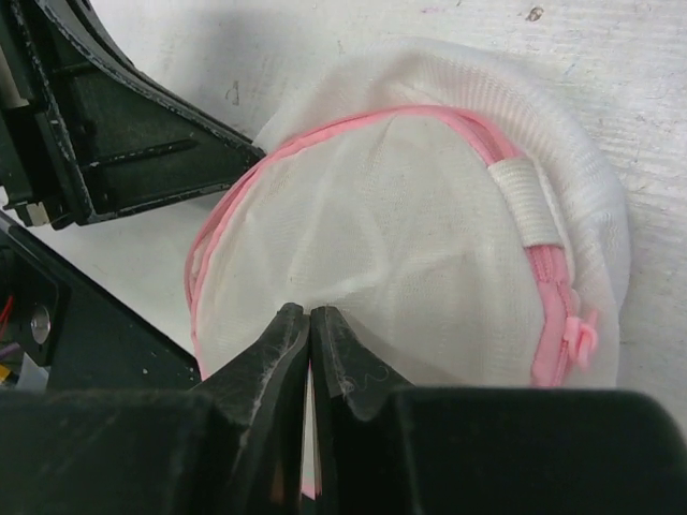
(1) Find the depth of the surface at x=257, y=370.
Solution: ~8.9 centimetres
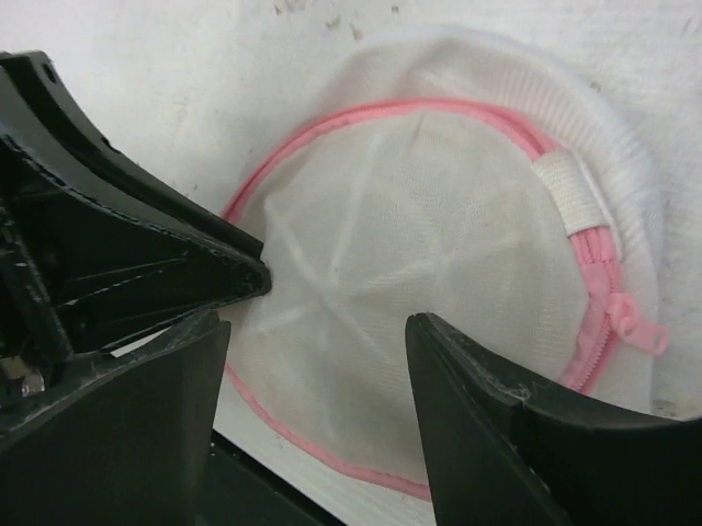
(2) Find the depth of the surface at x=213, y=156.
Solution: ~26.6 centimetres
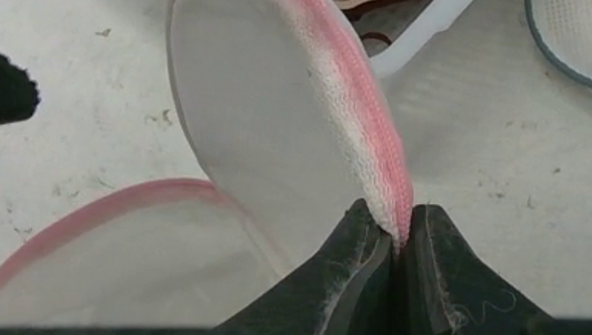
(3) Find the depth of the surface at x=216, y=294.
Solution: ~41.1 centimetres
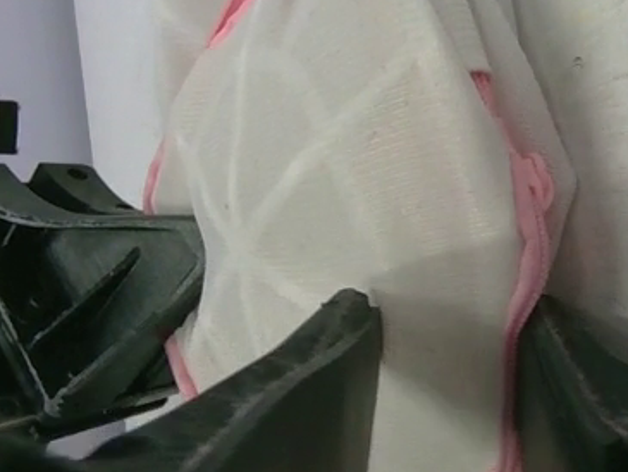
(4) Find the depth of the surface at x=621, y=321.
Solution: ~12.5 centimetres
